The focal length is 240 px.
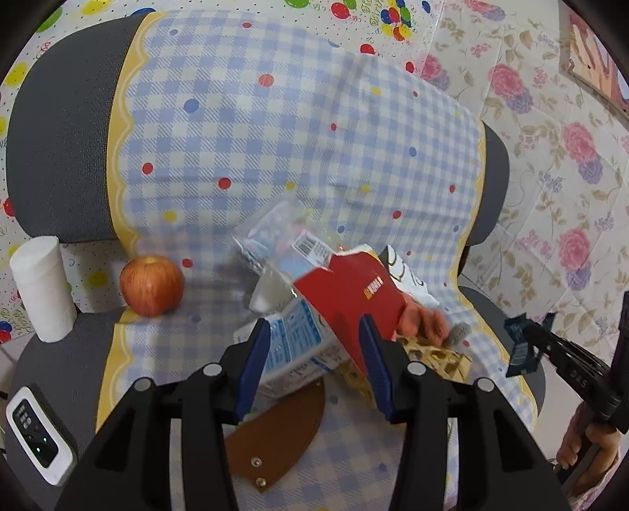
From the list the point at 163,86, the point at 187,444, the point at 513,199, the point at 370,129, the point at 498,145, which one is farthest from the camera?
the point at 513,199

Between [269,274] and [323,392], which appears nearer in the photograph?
[323,392]

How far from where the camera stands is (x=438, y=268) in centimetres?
44.0

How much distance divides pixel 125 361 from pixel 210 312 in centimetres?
12.1

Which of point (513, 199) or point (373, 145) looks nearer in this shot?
point (373, 145)

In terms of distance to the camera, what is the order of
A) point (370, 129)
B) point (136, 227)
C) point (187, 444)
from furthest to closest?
1. point (370, 129)
2. point (136, 227)
3. point (187, 444)

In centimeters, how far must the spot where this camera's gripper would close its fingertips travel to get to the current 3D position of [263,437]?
11.3

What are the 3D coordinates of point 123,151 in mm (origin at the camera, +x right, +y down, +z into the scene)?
(-185, -111, 162)

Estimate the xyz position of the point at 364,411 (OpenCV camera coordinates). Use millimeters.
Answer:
(49, 141, 199)

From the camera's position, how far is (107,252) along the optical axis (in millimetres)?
327

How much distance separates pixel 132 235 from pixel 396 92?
0.379 meters

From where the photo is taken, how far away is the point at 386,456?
0.161 m

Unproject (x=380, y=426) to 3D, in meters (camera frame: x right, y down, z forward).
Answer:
(0.064, 0.154, 0.189)

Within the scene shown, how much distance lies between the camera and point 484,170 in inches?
14.29

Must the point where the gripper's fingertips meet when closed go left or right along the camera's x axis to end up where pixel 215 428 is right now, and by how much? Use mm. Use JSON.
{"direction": "left", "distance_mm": 27}

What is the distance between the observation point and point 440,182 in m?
0.343

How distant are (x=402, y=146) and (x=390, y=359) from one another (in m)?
0.304

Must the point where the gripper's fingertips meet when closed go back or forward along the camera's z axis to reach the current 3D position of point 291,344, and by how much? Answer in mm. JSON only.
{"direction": "forward", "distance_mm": 51}

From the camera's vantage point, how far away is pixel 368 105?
252mm

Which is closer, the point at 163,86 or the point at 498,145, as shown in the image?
the point at 163,86

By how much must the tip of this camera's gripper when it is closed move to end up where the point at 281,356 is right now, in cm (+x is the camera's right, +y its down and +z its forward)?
(-2.4, 3.5, 4.6)

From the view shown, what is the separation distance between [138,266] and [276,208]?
170 millimetres

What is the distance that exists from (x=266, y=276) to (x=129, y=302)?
16.6 centimetres

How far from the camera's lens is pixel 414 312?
19.1cm

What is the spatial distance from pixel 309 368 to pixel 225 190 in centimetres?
18.6

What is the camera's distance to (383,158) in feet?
0.953

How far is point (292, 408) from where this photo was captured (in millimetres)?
183
